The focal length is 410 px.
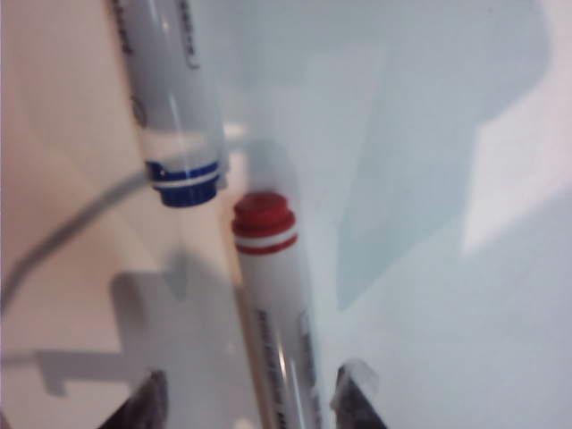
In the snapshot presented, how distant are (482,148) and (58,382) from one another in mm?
142

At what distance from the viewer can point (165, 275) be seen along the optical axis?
113mm

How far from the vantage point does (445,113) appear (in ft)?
0.303

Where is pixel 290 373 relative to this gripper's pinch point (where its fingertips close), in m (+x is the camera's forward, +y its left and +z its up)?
(0.014, -0.009, -0.006)

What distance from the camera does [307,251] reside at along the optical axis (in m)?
0.108

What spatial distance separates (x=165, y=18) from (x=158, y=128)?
20 millimetres

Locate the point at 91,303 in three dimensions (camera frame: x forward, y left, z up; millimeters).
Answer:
(118, 57, -26)

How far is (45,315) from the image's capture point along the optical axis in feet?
0.394

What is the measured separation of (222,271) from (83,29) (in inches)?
2.60

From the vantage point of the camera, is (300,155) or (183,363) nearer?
(300,155)

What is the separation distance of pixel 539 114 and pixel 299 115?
0.176 ft

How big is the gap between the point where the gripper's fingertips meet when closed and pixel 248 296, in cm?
1.7

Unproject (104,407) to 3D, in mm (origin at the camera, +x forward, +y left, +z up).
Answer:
(134, 61, -63)

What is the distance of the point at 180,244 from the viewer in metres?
0.109

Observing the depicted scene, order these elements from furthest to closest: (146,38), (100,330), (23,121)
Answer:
(100,330) → (23,121) → (146,38)

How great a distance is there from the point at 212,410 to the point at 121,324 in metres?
0.041

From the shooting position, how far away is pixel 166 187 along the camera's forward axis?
0.287 feet

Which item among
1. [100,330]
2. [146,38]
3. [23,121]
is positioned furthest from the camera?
[100,330]

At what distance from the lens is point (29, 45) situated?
91 millimetres

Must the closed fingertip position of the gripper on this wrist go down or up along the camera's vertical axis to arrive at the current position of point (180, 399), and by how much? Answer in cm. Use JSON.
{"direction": "down", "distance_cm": 2.2}

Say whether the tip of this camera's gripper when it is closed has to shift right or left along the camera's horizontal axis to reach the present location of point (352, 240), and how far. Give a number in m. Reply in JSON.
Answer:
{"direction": "right", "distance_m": 0.025}

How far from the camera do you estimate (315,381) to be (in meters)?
0.118

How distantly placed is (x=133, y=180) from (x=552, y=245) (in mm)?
107

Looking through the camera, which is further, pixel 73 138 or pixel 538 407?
pixel 538 407

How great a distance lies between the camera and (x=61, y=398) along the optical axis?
13.3 centimetres

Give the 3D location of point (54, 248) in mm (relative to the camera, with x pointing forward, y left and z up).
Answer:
(111, 64, -9)

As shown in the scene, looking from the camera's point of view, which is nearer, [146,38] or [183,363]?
[146,38]
